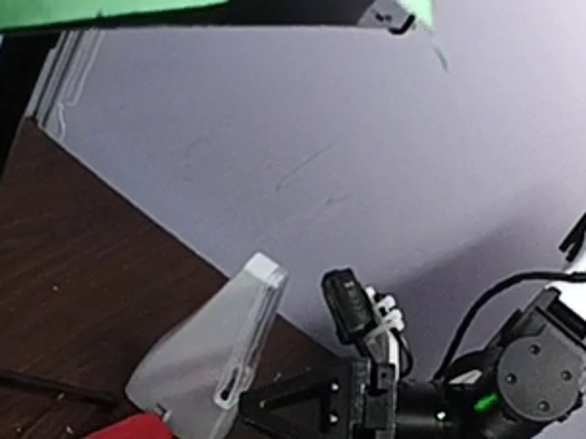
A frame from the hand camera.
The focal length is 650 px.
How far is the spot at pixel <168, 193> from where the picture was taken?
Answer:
I'd estimate 38.9 in.
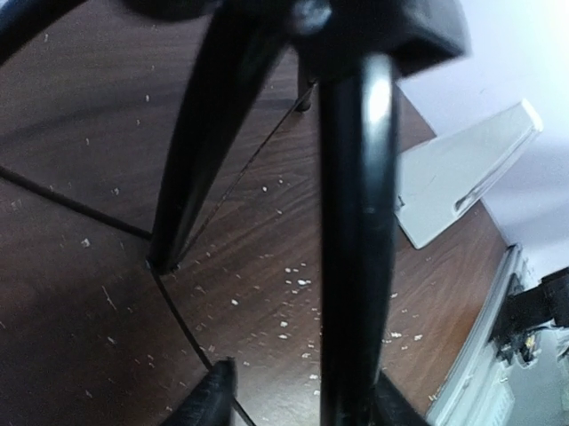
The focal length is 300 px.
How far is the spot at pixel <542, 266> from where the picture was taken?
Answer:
I'd estimate 19.5 in.
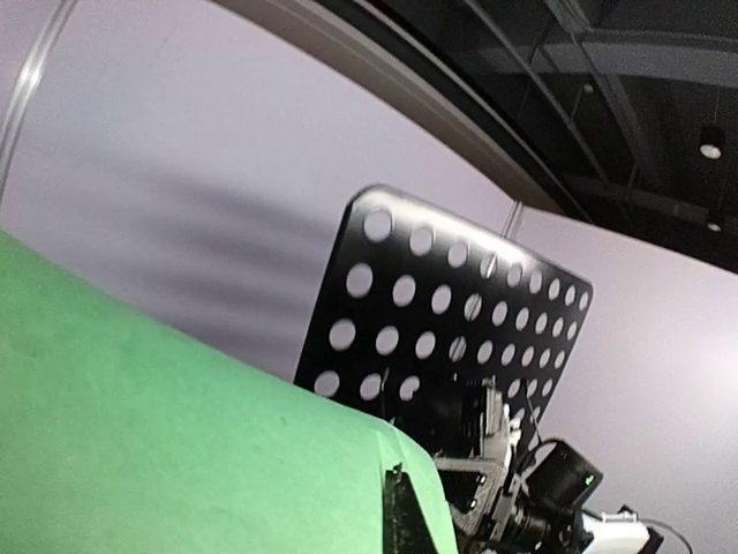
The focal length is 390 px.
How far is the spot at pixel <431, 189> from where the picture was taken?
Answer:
I'd estimate 36.3 in.
